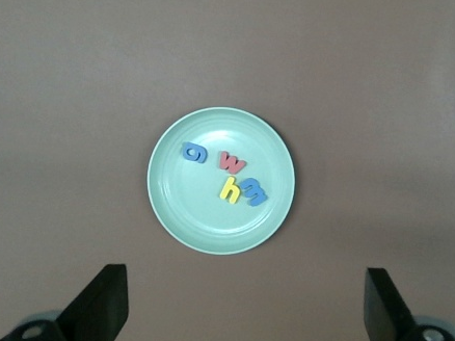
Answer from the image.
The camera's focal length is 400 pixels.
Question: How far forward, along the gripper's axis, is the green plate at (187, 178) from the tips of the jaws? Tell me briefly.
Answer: Looks like 39.9 cm.

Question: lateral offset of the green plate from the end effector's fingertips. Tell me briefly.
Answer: Roughly 10.9 cm left.

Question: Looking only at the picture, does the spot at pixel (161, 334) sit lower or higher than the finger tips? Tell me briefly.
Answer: In the picture, the spot at pixel (161, 334) appears lower than the finger tips.

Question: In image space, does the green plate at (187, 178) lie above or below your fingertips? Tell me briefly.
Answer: The green plate at (187, 178) appears above the fingertips in the image.

